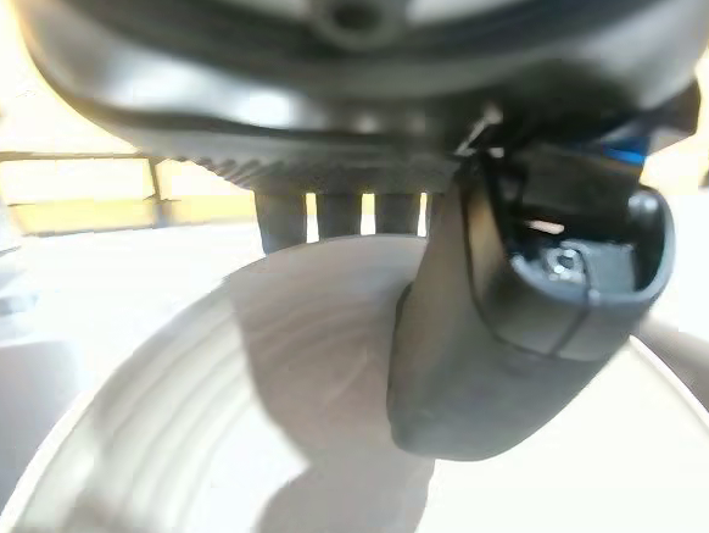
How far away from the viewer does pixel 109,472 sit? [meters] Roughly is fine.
0.08 m

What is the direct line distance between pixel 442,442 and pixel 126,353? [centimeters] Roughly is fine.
7 cm

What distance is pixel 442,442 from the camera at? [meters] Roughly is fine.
0.08 m

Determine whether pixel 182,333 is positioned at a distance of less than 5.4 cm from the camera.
no

